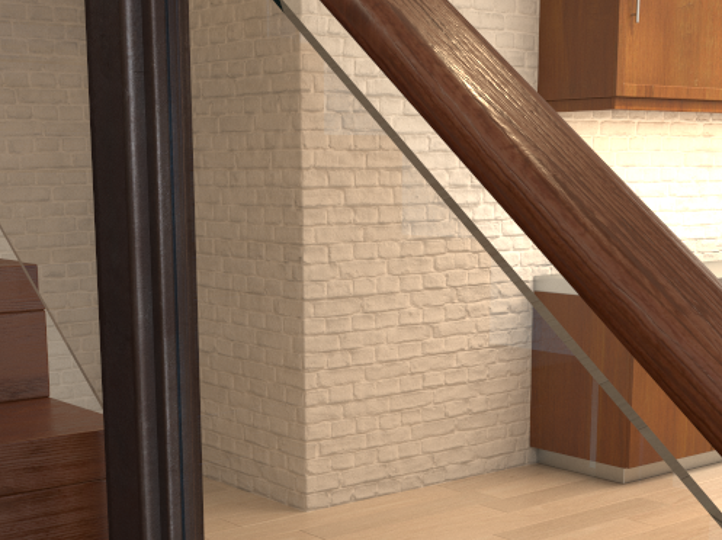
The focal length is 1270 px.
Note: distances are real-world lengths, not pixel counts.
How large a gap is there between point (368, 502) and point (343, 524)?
5 centimetres

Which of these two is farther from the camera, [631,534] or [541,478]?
[541,478]

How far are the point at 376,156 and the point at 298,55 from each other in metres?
0.14

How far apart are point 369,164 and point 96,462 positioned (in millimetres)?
654

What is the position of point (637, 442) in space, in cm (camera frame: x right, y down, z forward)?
(20, 12, 91)

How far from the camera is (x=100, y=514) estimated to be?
158 cm

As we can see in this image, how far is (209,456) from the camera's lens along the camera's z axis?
4.47 feet

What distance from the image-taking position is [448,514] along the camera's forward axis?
1.07m

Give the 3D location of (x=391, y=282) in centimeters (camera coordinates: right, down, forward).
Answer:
(3, 1, 111)

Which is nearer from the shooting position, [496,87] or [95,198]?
[496,87]

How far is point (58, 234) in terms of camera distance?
1.61 meters

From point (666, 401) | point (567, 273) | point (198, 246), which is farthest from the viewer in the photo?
point (666, 401)

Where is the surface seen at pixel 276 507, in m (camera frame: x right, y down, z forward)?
(-0.09, 0.24, 1.27)

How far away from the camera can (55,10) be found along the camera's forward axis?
1.57 metres

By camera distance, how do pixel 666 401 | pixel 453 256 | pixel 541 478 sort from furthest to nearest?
pixel 666 401
pixel 453 256
pixel 541 478

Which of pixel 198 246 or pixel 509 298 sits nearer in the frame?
pixel 509 298

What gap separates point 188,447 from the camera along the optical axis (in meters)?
1.40

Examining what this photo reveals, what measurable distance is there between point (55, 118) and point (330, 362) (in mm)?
601

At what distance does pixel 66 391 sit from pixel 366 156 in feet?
17.4

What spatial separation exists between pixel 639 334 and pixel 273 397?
0.51m

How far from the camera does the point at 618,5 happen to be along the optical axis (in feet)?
18.1

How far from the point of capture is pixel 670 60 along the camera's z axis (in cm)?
580

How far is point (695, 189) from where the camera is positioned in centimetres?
667
